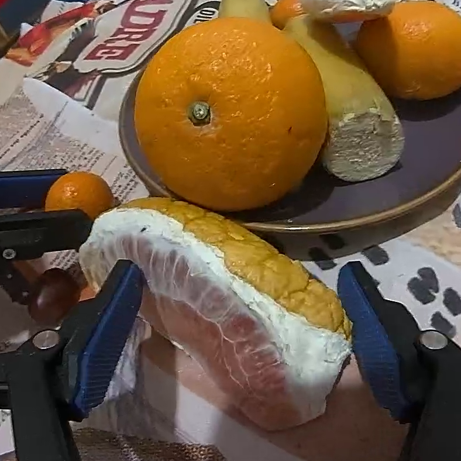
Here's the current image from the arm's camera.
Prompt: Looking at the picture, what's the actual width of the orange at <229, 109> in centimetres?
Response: 6.1 centimetres

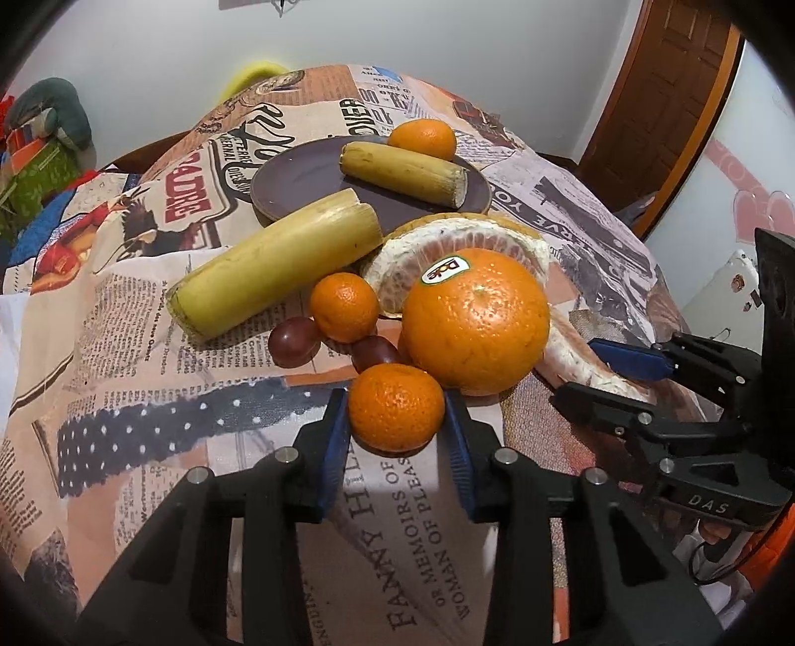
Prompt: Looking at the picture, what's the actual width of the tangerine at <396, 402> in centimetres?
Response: 3.5 centimetres

